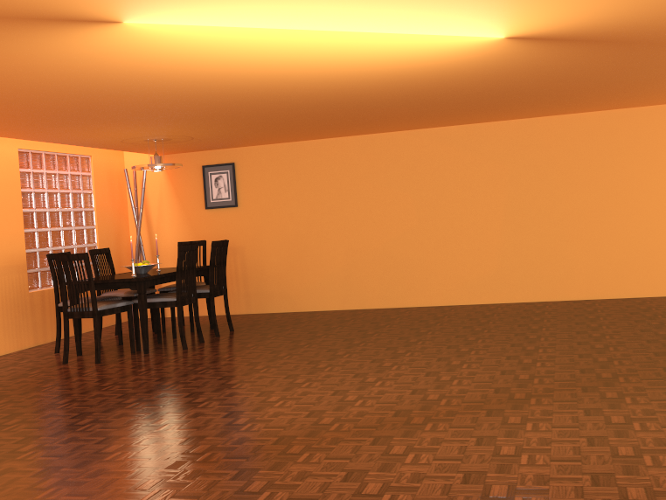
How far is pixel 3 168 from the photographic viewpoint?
6560 millimetres

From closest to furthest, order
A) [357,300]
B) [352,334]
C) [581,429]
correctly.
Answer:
1. [581,429]
2. [352,334]
3. [357,300]

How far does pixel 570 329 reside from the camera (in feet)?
18.1

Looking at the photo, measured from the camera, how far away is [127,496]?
276 centimetres

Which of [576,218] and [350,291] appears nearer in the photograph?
[576,218]

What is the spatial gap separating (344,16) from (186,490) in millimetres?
1880

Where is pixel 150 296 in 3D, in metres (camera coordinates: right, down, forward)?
(-1.41, 0.36, 6.07)

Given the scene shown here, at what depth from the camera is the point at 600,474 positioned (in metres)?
2.58

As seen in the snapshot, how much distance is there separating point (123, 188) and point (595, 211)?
4816 mm

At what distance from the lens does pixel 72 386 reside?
4862 millimetres

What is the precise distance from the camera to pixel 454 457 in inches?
113

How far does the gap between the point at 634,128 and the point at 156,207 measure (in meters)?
4.83

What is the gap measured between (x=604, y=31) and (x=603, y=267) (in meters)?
3.78

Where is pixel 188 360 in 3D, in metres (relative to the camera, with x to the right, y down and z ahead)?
(-1.01, 0.77, 5.48)

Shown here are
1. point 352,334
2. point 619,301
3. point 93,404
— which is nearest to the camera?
point 93,404

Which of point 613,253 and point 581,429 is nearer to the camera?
point 581,429

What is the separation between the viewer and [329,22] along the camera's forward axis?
314cm

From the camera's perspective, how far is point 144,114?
17.3 feet

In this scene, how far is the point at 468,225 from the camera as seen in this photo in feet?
24.1

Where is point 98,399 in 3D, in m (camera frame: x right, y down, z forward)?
(-1.31, 0.84, 4.41)

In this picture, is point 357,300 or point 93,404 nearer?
point 93,404

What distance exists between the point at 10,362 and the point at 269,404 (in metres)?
2.99

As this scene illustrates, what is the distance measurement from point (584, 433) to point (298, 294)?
5.02m
